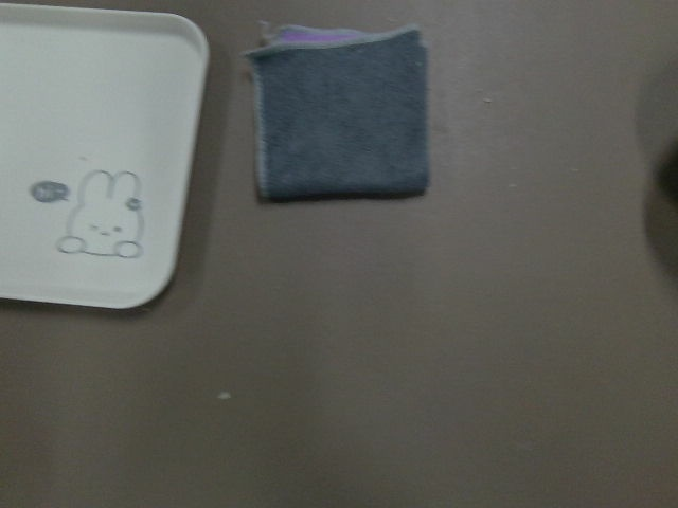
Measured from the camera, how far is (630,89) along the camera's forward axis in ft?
1.187

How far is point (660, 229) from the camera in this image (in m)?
0.345

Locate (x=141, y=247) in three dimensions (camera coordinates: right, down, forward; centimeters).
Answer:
(-14.2, -0.4, 34.9)

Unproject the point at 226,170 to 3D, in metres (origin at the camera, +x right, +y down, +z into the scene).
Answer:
(-0.083, -0.060, 0.358)

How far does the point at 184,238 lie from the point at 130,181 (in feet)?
0.194

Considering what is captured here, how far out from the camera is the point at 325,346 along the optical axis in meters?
0.338

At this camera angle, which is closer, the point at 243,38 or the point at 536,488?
the point at 536,488

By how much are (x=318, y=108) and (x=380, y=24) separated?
0.085 metres

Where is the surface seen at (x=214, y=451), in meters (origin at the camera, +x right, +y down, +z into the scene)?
(-0.084, 0.134, 0.329)

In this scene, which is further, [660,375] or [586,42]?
[586,42]

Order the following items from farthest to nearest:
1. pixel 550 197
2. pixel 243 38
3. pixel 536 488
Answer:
1. pixel 243 38
2. pixel 550 197
3. pixel 536 488

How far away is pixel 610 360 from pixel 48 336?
0.389 meters

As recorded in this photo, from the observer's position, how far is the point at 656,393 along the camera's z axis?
12.93 inches

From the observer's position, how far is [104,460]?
329 mm

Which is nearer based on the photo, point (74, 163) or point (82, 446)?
point (82, 446)

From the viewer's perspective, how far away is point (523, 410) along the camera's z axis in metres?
0.329

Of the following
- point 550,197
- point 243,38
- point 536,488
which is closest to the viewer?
point 536,488

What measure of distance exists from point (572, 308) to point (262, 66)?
281 millimetres

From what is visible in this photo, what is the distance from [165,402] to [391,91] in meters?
0.270

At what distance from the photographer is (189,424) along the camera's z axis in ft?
1.088

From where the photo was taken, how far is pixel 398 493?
1.057 ft

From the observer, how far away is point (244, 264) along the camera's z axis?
1.139 feet

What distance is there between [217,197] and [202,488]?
0.199 metres
